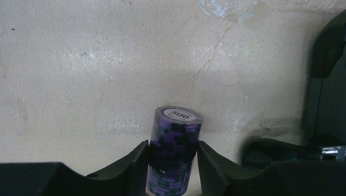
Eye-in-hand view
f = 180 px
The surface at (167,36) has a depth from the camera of 5.7 inches.
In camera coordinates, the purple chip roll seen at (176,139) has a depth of 4.8 inches.
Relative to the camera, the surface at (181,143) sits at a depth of 4.8 inches.
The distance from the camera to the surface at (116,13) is 5.5 inches.
